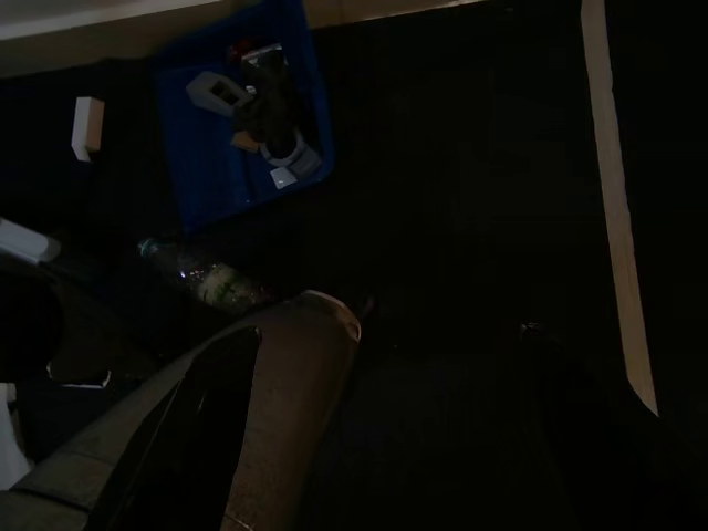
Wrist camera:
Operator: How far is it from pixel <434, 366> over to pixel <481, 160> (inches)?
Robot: ~11.6 inches
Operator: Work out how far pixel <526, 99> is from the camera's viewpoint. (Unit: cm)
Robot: ~61.9 centimetres
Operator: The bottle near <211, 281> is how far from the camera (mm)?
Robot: ~605 millimetres
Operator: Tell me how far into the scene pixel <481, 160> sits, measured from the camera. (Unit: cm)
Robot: ~62.2 centimetres
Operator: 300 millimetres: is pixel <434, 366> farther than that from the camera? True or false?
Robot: true
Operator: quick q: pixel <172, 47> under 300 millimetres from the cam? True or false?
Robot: false
